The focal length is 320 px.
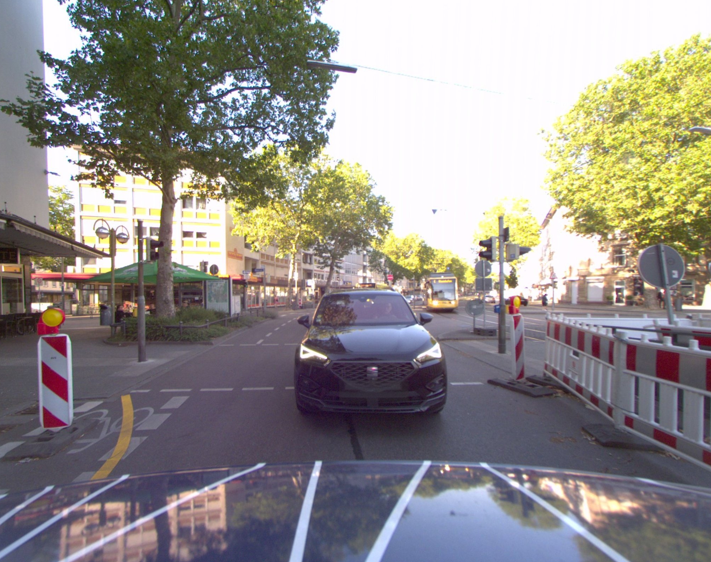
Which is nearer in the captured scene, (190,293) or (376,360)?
(376,360)

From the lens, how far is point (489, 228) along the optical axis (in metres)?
58.5

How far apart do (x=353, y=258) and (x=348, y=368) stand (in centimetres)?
7290

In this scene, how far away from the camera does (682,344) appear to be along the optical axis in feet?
13.4

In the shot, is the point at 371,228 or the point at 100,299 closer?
the point at 100,299

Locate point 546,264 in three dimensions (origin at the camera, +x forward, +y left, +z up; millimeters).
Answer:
(71980, -38643, 3057)

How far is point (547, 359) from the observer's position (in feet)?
17.6

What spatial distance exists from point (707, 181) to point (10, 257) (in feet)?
127

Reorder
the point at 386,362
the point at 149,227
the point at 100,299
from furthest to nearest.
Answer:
the point at 100,299
the point at 149,227
the point at 386,362

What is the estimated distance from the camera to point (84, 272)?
25.8 metres

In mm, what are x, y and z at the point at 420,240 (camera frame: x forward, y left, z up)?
(80147, -14882, 9384)

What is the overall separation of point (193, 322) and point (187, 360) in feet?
12.4

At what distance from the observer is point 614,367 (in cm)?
353

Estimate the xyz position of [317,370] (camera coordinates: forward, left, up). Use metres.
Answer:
(3.58, 0.45, -1.03)

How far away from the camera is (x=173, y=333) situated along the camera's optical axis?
962 cm

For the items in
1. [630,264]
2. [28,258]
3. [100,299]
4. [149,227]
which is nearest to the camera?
[28,258]

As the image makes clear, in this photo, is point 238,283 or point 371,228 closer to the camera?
point 238,283

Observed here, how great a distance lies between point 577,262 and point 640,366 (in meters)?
50.4

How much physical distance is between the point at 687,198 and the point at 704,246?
15364 mm

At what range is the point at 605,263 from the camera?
43.8 m

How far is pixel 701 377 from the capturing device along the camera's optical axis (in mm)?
2724

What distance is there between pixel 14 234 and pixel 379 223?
3800 cm

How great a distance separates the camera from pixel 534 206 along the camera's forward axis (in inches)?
2302
